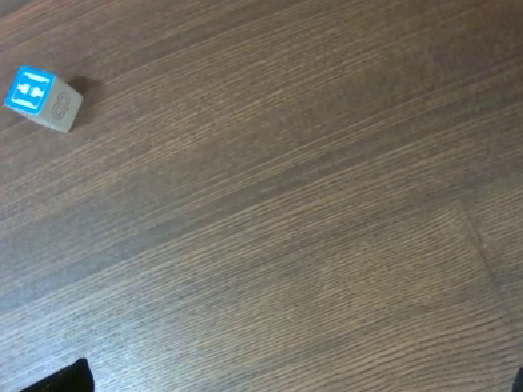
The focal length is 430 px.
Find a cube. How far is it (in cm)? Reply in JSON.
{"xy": [43, 98], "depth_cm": 28.6}
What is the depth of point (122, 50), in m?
0.321
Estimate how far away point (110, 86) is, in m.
0.316
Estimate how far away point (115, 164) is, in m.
0.302
